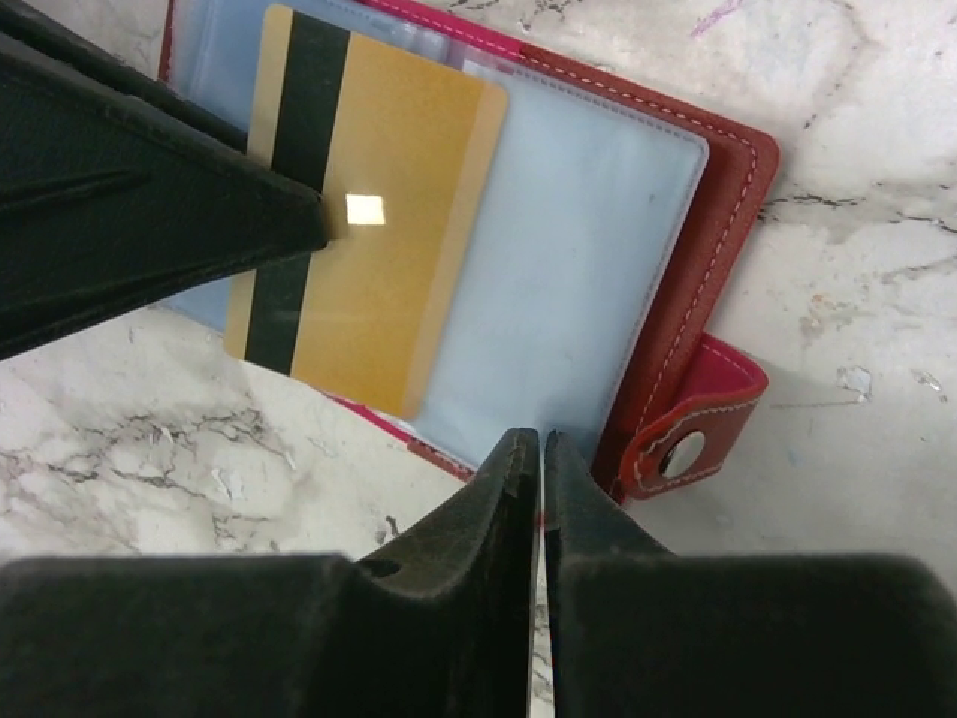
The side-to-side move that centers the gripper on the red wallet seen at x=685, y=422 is 28 millimeters right.
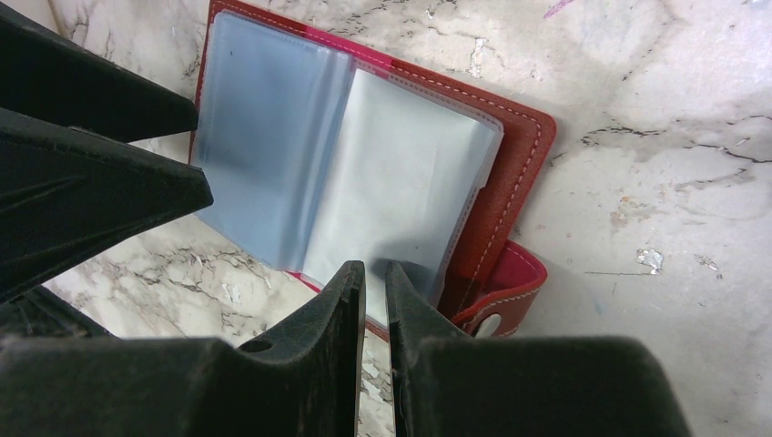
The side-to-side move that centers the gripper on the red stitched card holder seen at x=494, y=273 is 41 millimeters right.
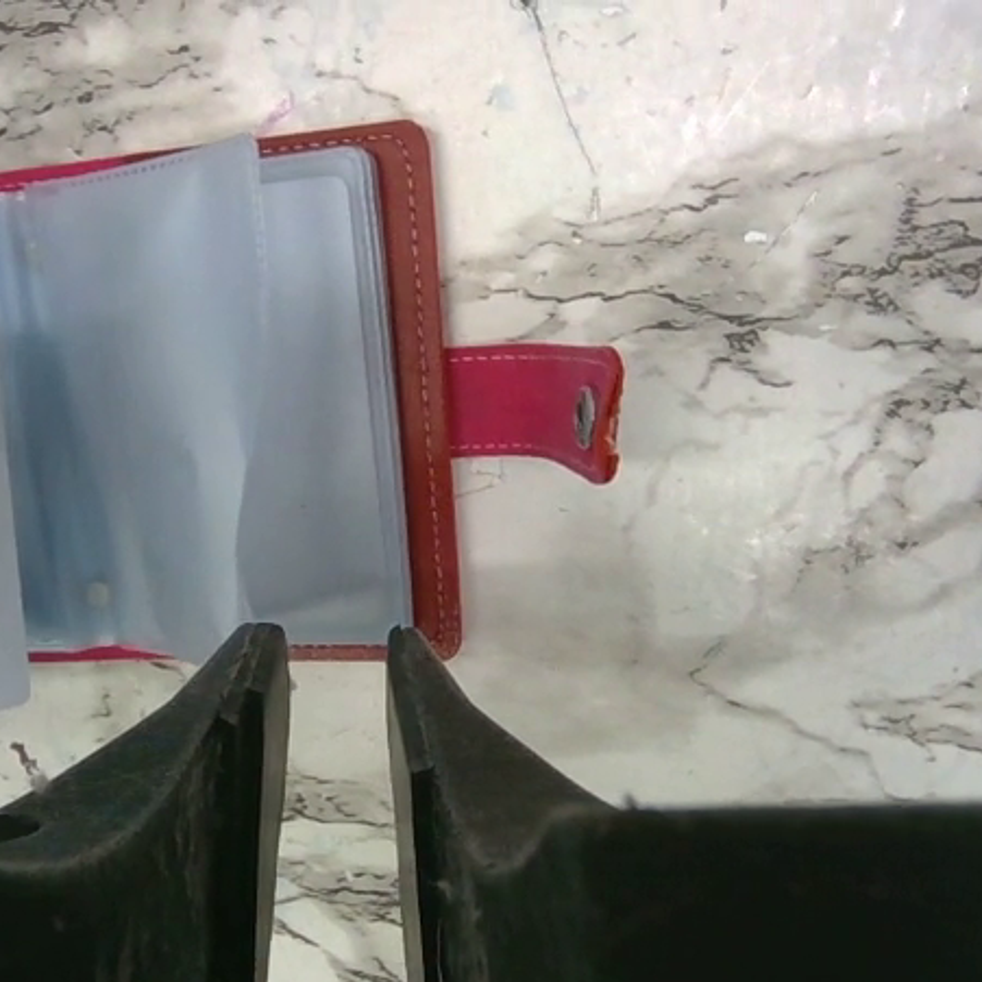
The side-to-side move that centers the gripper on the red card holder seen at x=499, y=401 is 30 millimeters right.
